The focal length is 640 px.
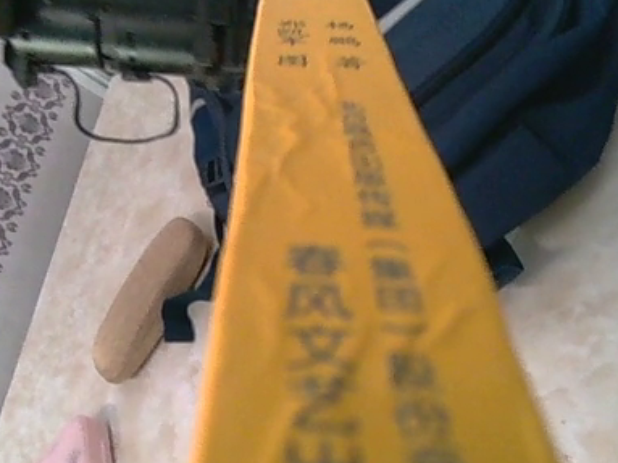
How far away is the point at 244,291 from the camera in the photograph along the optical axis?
0.204ft

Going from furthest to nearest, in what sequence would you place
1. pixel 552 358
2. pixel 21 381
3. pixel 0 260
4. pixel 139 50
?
pixel 0 260 > pixel 21 381 > pixel 139 50 > pixel 552 358

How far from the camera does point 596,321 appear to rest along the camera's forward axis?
30.6 centimetres

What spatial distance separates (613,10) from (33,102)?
798 millimetres

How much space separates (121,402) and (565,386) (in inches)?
15.83

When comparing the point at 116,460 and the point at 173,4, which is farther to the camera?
the point at 116,460

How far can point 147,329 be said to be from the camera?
54.4 cm

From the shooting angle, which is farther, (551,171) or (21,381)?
(21,381)

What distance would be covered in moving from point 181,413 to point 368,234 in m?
0.467

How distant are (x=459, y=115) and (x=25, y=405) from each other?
1.981 feet

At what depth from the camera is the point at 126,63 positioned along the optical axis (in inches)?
14.28

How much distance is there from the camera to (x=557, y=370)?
1.012 ft

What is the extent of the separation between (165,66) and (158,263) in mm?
228

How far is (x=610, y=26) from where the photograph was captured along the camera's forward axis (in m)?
0.336

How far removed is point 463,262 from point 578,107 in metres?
0.298

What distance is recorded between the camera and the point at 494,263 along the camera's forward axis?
333mm

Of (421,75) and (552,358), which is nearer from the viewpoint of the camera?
(552,358)

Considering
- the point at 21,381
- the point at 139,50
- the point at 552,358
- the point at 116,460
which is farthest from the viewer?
the point at 21,381

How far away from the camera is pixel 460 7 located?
361 millimetres

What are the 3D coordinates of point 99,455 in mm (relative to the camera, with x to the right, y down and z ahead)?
(-177, 190, 527)

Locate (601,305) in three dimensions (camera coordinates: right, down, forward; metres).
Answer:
(0.142, 0.036, 0.307)

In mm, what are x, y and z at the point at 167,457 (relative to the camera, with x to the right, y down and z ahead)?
(-111, 177, 490)

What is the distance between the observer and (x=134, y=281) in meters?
0.561
